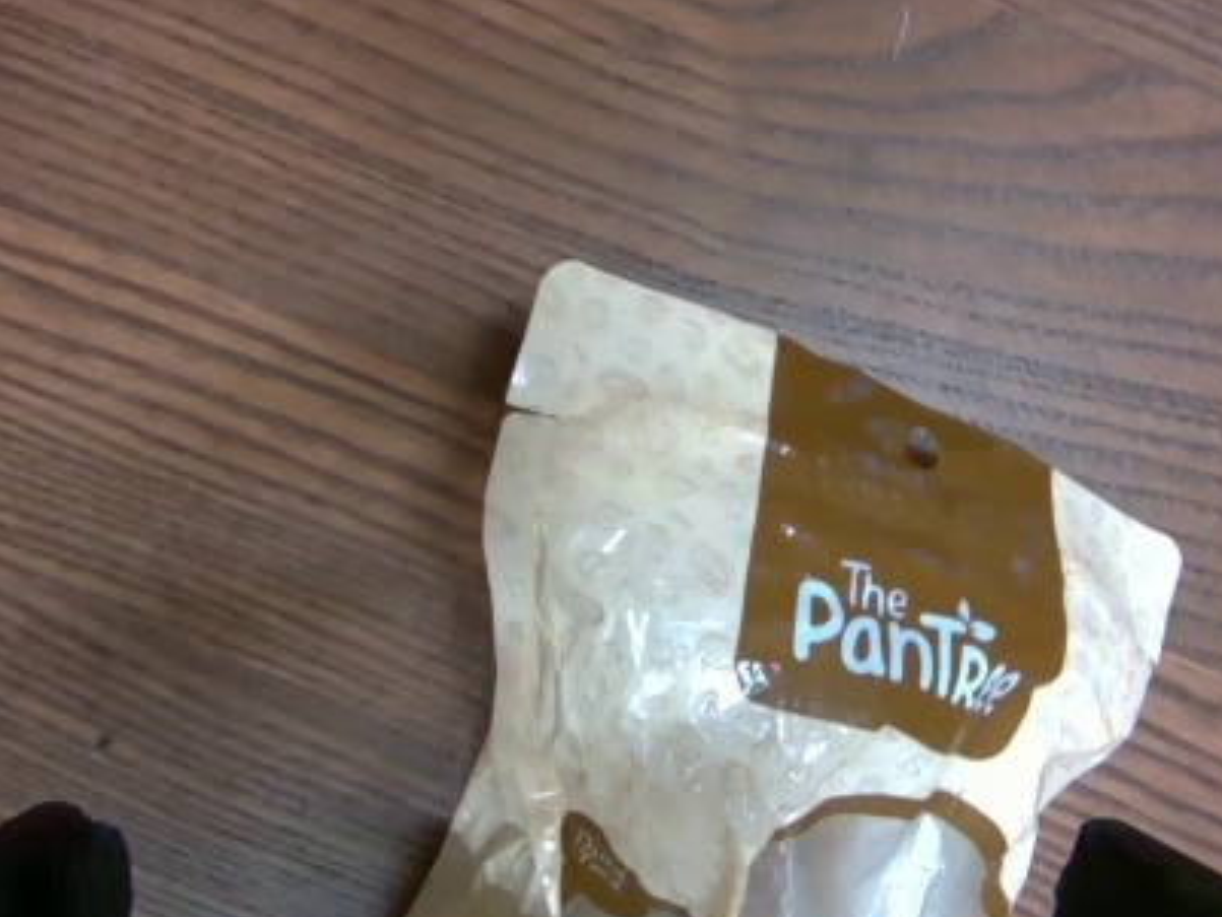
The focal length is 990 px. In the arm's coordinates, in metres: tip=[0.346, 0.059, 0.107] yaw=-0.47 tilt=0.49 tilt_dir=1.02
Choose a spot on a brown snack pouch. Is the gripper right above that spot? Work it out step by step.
Brown snack pouch: pixel (833, 607)
Going straight down, the gripper lands at: (557, 735)
Gap right in the picture ≈ 0.043 m
Gap up in the picture ≈ 0.021 m
Picture right, in the arm's axes = (cos(yaw), sin(yaw)) = (cos(-0.47), sin(-0.47)) = (0.892, -0.453)
Picture up, in the arm's axes = (-sin(yaw), cos(yaw)) = (0.453, 0.892)
Move = gap right · picture right + gap up · picture up = 0.043 · (0.892, -0.453) + 0.021 · (0.453, 0.892) = (0.048, -0.001) m
New position = tip + move = (0.346, 0.059) + (0.048, -0.001) = (0.394, 0.058) m
Distance to move = √(0.048² + (-0.001)²) = 0.048 m
Lined up (within 0.02 m)? 0.048 ≥ 0.02, so no
